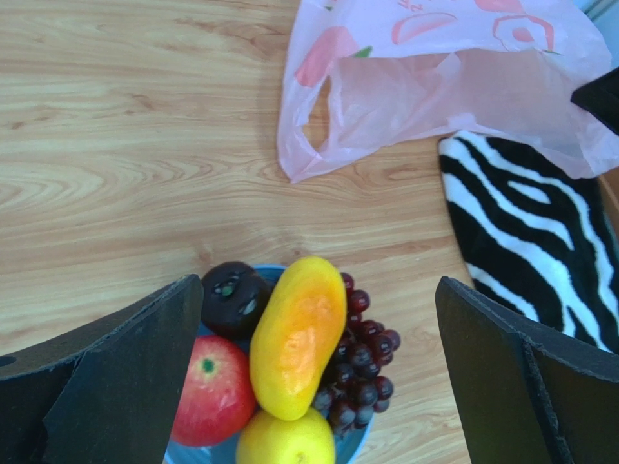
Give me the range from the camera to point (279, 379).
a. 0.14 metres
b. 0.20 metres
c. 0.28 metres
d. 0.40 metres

c

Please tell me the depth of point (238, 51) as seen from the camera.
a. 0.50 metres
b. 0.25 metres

a

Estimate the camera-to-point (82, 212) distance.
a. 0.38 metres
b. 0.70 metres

a

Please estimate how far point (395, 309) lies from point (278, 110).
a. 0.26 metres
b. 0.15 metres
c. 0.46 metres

a

